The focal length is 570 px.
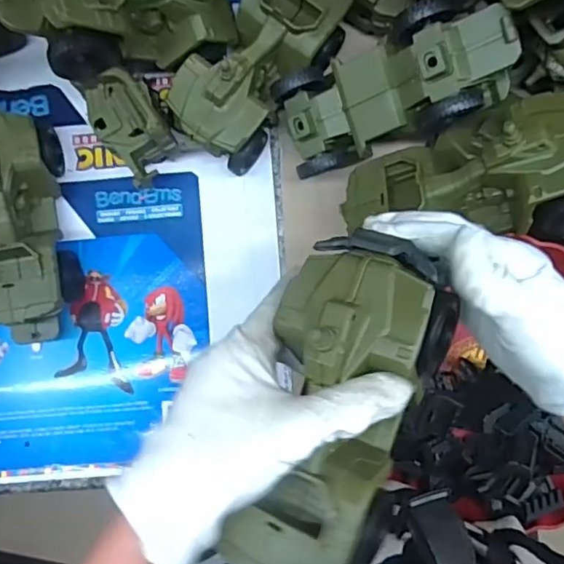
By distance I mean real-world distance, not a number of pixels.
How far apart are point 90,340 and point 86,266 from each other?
2.68 inches

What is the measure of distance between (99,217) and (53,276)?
91 mm

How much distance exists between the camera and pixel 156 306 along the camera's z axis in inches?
20.67

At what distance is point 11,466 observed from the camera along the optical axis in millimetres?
509

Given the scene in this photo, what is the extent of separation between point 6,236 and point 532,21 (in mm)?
433

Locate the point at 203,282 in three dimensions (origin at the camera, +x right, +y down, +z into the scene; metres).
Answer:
(-0.072, 0.001, 0.527)

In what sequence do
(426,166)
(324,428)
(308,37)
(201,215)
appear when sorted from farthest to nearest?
(201,215)
(308,37)
(426,166)
(324,428)

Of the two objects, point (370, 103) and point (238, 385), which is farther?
point (370, 103)

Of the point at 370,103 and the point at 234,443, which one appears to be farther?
the point at 370,103

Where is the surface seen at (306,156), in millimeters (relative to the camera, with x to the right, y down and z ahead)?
(21, -105, 497)

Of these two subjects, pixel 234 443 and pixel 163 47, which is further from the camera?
pixel 163 47

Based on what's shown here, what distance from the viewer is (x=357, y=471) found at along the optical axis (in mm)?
282

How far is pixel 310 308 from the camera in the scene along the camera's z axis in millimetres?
299

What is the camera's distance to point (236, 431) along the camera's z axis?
26.4cm

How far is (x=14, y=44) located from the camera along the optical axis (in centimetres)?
54.7

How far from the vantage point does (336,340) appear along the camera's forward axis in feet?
0.902

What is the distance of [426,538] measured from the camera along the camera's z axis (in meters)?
0.315

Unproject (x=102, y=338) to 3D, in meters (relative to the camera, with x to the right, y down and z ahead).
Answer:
(-0.163, 0.052, 0.520)

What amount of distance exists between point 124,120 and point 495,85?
0.292m

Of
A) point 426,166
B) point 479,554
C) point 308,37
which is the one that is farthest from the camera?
point 308,37

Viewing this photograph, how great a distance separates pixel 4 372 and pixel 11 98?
257 mm

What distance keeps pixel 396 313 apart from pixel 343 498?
0.306 ft

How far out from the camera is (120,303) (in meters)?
0.526
